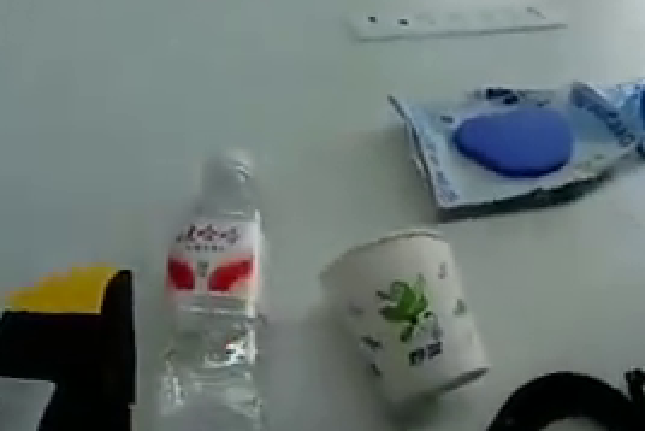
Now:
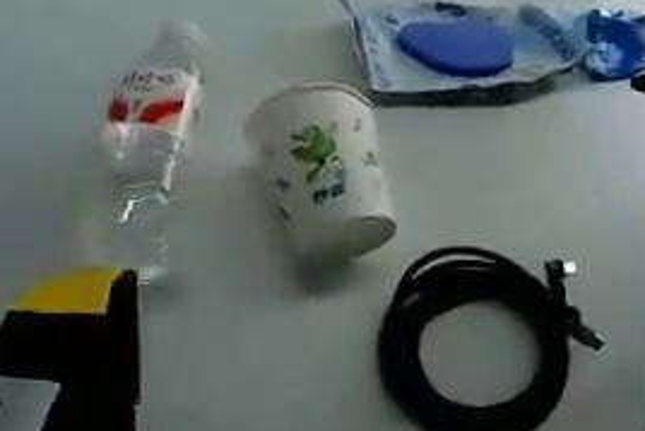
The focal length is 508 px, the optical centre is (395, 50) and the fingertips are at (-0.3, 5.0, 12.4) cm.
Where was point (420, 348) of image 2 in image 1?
out of view
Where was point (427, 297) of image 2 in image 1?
[519, 423]
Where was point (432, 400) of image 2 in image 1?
out of view
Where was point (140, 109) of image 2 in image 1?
[208, 274]
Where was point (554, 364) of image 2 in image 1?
out of view
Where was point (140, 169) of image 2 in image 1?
[220, 343]
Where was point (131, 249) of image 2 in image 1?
[214, 412]
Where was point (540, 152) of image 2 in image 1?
[605, 251]
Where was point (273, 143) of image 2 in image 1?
[358, 300]
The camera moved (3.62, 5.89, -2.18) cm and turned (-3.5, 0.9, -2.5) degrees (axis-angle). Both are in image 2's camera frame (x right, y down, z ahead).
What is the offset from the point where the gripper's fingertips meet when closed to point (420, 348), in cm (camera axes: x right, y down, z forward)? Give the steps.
Same point in image 1: out of view, so can't triangulate
Estimated depth: about 22.7 cm
Right of the camera: about 1.3 cm
Down from the camera: about 15.2 cm
From the fingertips = (right, down, depth) - fingertips = (1.3, 15.2, 22.7) - (-0.3, 5.0, 12.4) = (1.6, 10.2, 10.3) cm
Would closing now pinch that exact spot? no
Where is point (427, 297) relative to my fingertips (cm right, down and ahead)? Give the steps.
Same point in image 1: (519, 423)
Lens distortion: too large to triangulate
Estimated depth: about 24.6 cm
Right of the camera: about 1.7 cm
Down from the camera: about 13.1 cm
From the fingertips = (right, down, depth) - fingertips = (1.7, 13.1, 24.6) - (-0.3, 5.0, 12.4) = (2.0, 8.1, 12.2) cm
Would closing now pinch that exact spot? no
